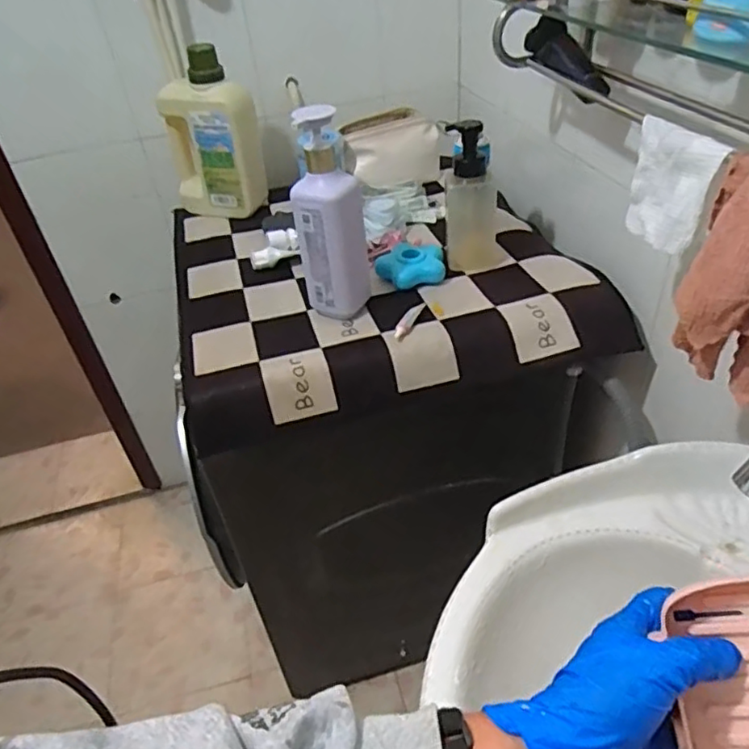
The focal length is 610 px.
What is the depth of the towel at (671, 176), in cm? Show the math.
Opposite edges: (704, 135), (654, 249)
Actual span ≈ 12.1 cm
Span in pixels = sqrt((704 - 654)^2 + (249 - 135)^2) = 124 px
Depth = focal length * actual span / span in pixels = 610 * 12.1 / 124 = 59.5 cm
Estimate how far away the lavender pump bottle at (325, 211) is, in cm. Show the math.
Opposite edges: (310, 105), (347, 319)
Actual span ≈ 27.4 cm
Span in pixels = sqrt((347 - 310)^2 + (319 - 105)^2) = 217 px
Depth = focal length * actual span / span in pixels = 610 * 27.4 / 217 = 77.0 cm
